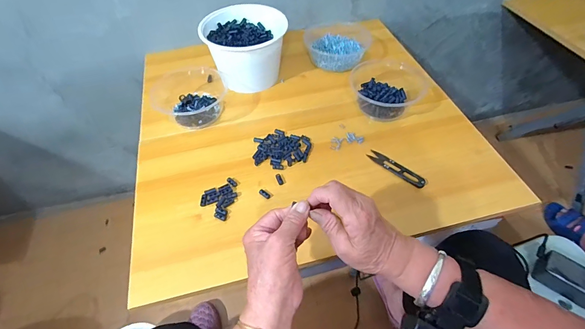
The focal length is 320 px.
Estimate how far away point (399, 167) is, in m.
0.51
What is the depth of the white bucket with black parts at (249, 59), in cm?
63.9
